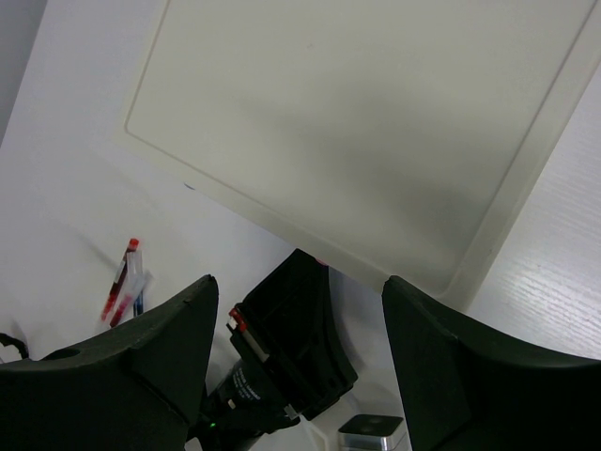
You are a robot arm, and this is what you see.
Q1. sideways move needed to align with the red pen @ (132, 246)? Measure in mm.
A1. left: 208

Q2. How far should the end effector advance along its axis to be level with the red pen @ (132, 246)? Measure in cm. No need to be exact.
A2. 20

